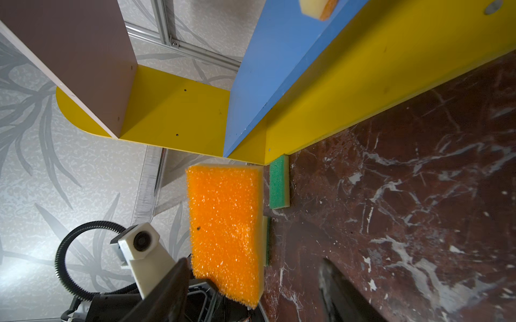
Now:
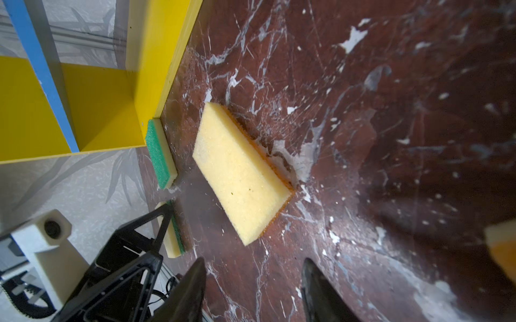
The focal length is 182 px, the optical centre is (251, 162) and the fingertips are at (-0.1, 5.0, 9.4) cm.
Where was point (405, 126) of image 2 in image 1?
out of view
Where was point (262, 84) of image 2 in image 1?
[427, 210]
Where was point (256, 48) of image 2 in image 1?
[432, 181]
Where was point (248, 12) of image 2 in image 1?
[435, 152]
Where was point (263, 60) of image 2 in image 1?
[436, 194]
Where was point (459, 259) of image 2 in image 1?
out of view
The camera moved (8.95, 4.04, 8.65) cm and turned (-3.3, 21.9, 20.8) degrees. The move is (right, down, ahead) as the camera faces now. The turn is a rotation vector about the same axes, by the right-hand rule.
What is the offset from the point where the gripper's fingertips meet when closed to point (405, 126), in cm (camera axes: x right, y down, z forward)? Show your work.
Match in image 1: out of view, so can't triangulate
Depth by eye: about 8.5 cm
Right of the camera = (x - centre x) * depth / focal length = (405 - 251) * 8.5 / 182 = 7.2 cm
Down from the camera = (y - centre y) * depth / focal length = (126 - 162) * 8.5 / 182 = -1.7 cm
Offset = (right, down, depth) - fingertips = (7.2, -1.7, 8.5) - (-0.1, 5.0, 9.4) = (7.3, -6.7, -0.9) cm
Between the fingers? no
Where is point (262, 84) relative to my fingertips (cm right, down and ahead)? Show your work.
Match in image 1: (427, 210)
Lens distortion: small
Corrected for the turn = (427, 210) rotated by (3.3, -21.9, -20.8) degrees = (328, 150)
Disparity in x = 328 - 262 = 66 px
Pixels from centre = 328 - 251 = 77 px
Depth = (focal length * move right - pixels from centre * move ahead) / disparity = (182 * 8.95 - 77 * 8.65) / 66 = (1628.9 - 666.05) / 66 = 962.85 / 66 = 14.6 cm
Right of the camera: about 0.9 cm
Down from the camera: about -5.9 cm
Offset = (right, down, depth) - fingertips = (0.9, -5.9, 14.6) - (-0.1, 5.0, 9.4) = (1.0, -10.9, 5.2) cm
Between the fingers? no
